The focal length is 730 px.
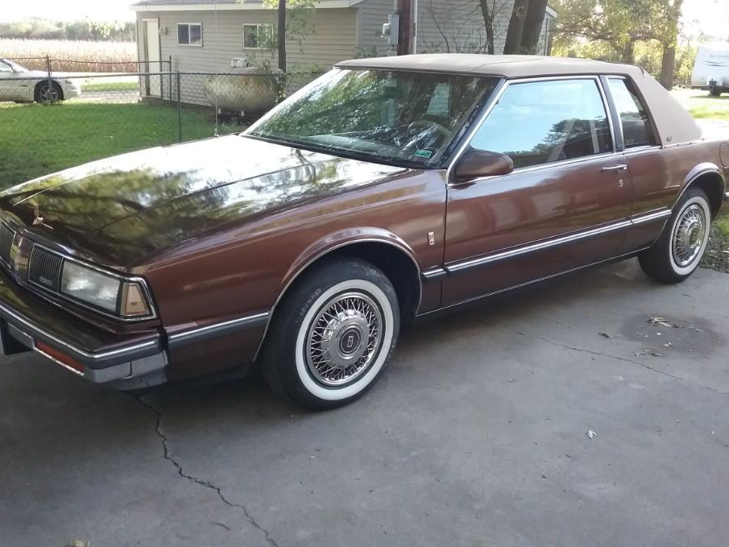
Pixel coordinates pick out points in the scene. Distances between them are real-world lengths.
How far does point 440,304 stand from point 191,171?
150 cm

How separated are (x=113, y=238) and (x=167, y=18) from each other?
20996 mm

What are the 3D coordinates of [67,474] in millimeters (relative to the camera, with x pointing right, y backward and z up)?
(-1224, -3001, -829)

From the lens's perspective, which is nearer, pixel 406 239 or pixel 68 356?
pixel 68 356

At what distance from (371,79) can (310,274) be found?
69.4 inches

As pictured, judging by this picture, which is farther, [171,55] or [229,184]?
[171,55]

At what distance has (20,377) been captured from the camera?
3805 mm

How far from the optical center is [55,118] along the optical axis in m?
14.8

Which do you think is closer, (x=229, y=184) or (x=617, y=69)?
(x=229, y=184)

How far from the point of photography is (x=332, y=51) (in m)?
18.0

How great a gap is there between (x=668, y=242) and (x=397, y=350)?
2432 millimetres

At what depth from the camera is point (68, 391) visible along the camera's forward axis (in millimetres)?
3671

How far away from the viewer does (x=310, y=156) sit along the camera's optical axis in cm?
403

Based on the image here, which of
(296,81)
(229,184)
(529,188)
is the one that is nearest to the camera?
(229,184)

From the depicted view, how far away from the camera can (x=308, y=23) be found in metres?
18.0

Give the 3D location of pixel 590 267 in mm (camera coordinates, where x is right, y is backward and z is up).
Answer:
(1501, -4884, 43)

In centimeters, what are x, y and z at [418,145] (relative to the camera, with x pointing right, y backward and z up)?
(29, -399, 70)

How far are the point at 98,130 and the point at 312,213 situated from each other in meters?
11.1

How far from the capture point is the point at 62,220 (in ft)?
10.6

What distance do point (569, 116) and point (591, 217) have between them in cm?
65

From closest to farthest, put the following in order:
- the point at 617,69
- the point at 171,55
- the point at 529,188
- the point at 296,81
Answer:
the point at 529,188, the point at 617,69, the point at 296,81, the point at 171,55

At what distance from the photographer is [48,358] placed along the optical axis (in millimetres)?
2978

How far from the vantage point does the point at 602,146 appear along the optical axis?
15.4 feet
